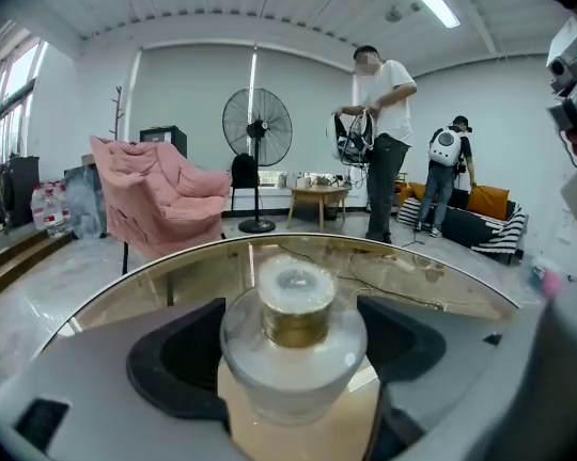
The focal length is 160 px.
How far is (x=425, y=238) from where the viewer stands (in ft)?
5.360

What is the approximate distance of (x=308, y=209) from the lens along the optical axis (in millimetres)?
2383

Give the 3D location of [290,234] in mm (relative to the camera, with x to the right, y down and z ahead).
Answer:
(4, 9, 373)

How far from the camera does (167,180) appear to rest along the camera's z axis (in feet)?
3.168

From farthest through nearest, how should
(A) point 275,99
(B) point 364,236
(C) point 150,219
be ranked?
(B) point 364,236 → (A) point 275,99 → (C) point 150,219

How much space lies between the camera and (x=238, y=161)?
2052mm

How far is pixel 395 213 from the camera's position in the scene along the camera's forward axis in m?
2.686

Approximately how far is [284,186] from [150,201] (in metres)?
1.984

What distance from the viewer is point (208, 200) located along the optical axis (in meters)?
0.926

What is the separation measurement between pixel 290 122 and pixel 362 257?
1.656 meters

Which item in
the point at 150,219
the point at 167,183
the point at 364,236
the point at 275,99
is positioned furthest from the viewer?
the point at 364,236

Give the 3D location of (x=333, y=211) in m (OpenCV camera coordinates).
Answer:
(0.687, -0.281, 2.377)

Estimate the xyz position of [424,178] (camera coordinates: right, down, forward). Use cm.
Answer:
(249.7, -93.1, 232.5)

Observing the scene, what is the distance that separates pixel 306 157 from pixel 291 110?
2.526 ft

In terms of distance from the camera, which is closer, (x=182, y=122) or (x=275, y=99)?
(x=275, y=99)

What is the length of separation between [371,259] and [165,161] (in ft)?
4.512

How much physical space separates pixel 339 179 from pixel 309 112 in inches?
48.20

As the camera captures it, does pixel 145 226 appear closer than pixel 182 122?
Yes

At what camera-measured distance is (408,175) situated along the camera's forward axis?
2.597m

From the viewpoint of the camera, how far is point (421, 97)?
1.920 metres

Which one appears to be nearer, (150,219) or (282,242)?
(282,242)

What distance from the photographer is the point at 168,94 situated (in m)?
1.514

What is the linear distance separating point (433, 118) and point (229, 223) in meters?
3.820
